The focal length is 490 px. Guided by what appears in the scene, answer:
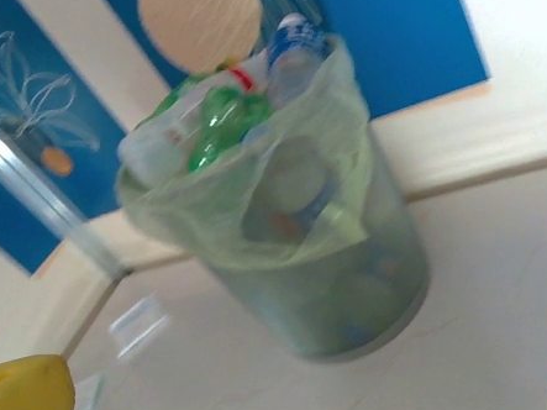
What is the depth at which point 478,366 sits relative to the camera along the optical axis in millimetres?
438

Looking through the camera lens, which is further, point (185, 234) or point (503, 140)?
point (503, 140)

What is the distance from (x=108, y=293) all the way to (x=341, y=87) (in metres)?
0.801

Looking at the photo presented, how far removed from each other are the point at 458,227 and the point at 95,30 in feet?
1.848

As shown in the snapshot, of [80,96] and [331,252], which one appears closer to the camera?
[331,252]

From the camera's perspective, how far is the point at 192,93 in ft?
1.551

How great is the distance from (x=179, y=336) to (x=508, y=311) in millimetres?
476

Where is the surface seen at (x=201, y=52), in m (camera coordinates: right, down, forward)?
(-0.097, -0.207, 0.669)

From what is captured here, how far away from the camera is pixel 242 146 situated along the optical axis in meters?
0.353

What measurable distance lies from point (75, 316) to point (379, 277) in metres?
0.713

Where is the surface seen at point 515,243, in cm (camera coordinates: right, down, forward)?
(27.0, 4.4, 52.3)

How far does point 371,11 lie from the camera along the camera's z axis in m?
0.563

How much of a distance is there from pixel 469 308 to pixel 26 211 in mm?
808

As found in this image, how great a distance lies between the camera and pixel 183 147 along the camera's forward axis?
1.469 ft

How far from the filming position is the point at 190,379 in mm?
653

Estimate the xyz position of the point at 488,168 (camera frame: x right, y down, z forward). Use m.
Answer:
(0.294, -0.050, 0.646)

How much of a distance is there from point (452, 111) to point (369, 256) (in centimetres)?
26.6

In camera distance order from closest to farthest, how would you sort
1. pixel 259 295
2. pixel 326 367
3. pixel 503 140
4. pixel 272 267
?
pixel 272 267, pixel 259 295, pixel 326 367, pixel 503 140

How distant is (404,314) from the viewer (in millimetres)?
512

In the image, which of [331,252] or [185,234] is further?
[331,252]

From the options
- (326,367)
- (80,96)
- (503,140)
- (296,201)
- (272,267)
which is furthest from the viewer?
(80,96)

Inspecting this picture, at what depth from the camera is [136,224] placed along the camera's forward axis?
1.393ft

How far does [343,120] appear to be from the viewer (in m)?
0.385
